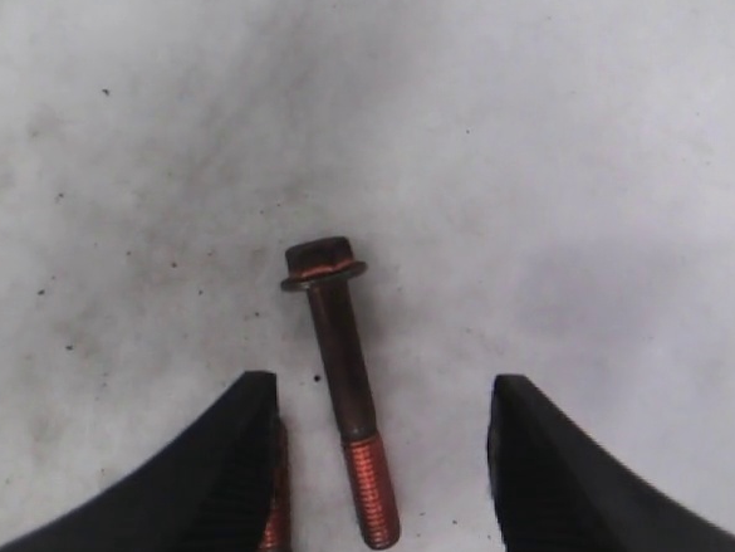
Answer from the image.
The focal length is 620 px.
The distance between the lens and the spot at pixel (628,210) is 16.4 centimeters.
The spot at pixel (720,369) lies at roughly 17.0 centimeters from the camera.
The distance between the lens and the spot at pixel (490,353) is 16.1 centimeters.
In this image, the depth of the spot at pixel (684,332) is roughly 16.8 centimeters.
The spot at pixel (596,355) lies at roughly 16.5 centimeters from the camera.
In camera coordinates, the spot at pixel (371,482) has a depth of 15.0 centimeters.
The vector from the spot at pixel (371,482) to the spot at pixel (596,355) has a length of 6.7 centimeters.
